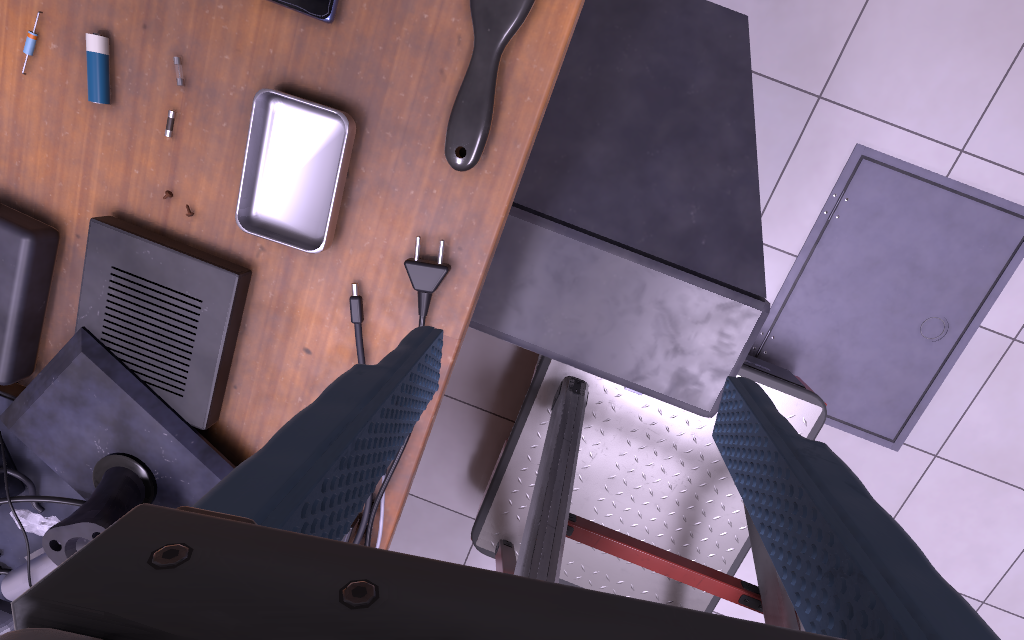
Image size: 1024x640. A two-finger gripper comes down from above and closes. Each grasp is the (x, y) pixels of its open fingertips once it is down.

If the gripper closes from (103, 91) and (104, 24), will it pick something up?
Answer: No

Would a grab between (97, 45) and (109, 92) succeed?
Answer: No

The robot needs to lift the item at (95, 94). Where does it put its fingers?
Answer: [[83, 65], [124, 72]]

